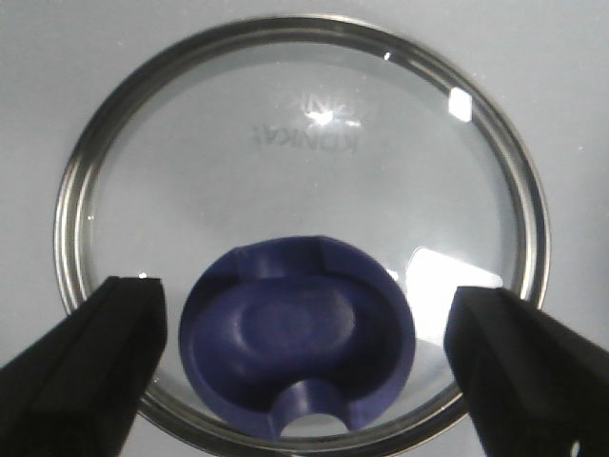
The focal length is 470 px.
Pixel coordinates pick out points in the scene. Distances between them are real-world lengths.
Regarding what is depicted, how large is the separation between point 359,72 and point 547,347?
11.0cm

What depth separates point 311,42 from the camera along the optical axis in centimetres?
16.0

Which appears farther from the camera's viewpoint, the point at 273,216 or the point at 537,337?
the point at 273,216

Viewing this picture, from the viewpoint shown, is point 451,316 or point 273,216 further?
point 273,216

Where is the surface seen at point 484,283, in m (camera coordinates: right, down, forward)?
(0.069, 0.029, 0.181)

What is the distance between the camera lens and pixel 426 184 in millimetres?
172

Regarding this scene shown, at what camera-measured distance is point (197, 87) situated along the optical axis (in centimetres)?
16.4

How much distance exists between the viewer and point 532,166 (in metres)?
0.163

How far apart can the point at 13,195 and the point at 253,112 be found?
0.313 feet

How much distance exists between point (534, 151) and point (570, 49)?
36 millimetres

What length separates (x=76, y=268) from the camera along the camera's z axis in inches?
7.07

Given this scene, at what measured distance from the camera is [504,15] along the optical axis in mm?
157

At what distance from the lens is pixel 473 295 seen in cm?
10.0

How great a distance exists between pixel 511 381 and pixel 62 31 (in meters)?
0.169

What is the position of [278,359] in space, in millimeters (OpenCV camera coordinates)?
(-8, 42, 131)

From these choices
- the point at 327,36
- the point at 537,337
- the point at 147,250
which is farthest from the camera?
the point at 147,250

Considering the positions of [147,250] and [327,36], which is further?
[147,250]

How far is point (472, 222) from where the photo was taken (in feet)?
0.574

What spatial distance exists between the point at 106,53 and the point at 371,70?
3.62 inches

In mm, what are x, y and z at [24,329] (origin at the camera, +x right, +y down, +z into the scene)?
(-113, 49, 189)

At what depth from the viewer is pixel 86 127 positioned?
0.163 m

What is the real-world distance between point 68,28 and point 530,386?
17.0cm

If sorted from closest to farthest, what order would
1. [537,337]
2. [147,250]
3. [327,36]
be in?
[537,337] < [327,36] < [147,250]
